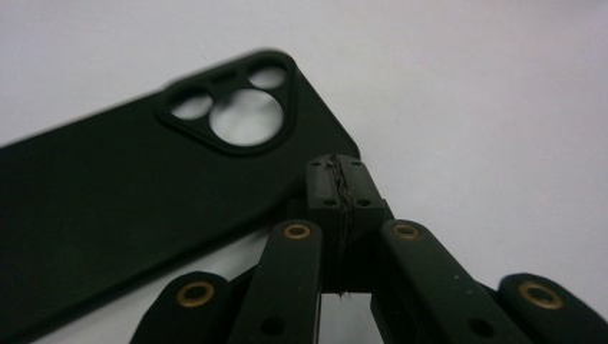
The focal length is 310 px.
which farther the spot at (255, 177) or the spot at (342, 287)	the spot at (255, 177)
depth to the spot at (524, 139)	0.14 m
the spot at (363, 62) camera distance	0.16 m
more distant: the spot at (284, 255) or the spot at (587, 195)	the spot at (587, 195)
